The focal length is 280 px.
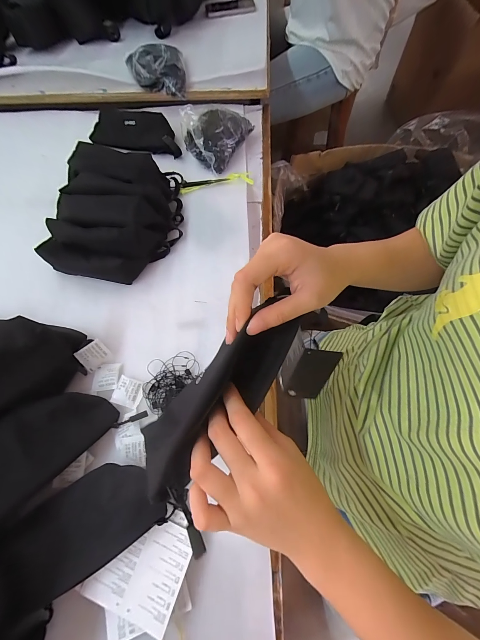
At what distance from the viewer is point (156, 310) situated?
0.457m

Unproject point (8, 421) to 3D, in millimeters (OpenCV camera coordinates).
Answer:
(-281, 123, 338)

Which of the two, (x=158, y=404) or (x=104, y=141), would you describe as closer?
(x=158, y=404)

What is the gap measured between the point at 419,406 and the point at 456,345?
0.064 m

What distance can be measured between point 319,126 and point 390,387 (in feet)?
5.865

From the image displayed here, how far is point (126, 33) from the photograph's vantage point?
31.37 inches

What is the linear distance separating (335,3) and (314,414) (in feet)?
3.367

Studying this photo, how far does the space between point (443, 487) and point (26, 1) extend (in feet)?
3.980

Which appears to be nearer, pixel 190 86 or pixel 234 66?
pixel 190 86

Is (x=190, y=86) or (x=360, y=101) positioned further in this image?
(x=360, y=101)

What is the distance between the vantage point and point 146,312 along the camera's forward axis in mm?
456

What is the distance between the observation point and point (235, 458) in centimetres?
19.1

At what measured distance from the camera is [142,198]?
0.460 metres

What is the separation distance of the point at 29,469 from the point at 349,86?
126.8 centimetres

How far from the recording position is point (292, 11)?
35.50 inches

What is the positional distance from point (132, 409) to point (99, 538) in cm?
14.3

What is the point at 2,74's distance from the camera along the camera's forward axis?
0.658 metres

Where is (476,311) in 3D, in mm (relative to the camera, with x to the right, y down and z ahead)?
(179, -7, 211)

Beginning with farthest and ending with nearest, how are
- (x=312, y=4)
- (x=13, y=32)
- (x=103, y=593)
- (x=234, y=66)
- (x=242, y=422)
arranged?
1. (x=234, y=66)
2. (x=312, y=4)
3. (x=13, y=32)
4. (x=103, y=593)
5. (x=242, y=422)

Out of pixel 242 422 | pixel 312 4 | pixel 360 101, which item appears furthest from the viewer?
pixel 360 101

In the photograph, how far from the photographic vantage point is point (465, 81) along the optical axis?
139.8 centimetres

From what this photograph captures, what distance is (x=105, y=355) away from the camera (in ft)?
1.382

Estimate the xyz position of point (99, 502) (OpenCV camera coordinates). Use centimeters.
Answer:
(-16.3, 21.2, 32.3)
